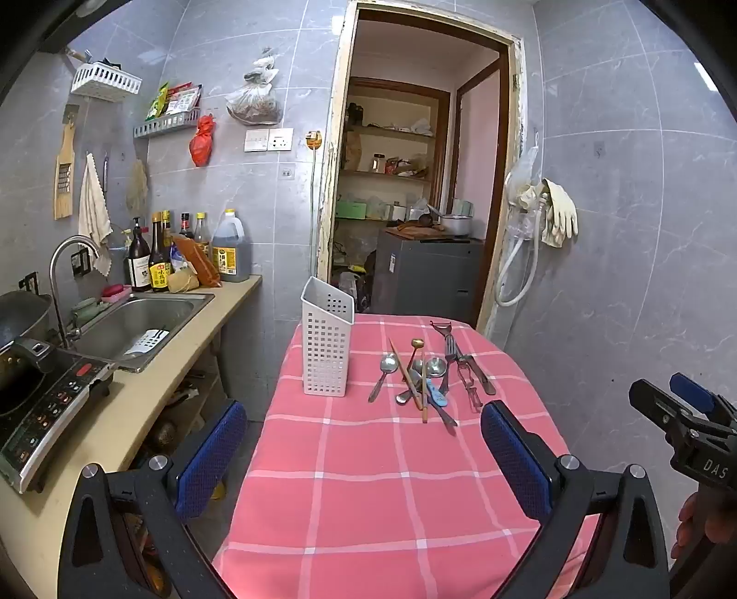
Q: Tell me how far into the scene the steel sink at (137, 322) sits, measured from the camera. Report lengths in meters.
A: Somewhere near 0.715 meters.
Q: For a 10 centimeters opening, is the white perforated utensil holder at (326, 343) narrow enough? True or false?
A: true
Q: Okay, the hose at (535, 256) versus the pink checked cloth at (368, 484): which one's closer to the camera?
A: The pink checked cloth is closer to the camera.
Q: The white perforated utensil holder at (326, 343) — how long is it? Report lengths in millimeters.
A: About 194 millimeters, I think.
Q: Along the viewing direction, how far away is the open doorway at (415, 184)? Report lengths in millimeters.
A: 2150 millimeters or so.
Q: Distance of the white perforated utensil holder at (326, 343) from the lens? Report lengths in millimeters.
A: Approximately 415 millimeters.
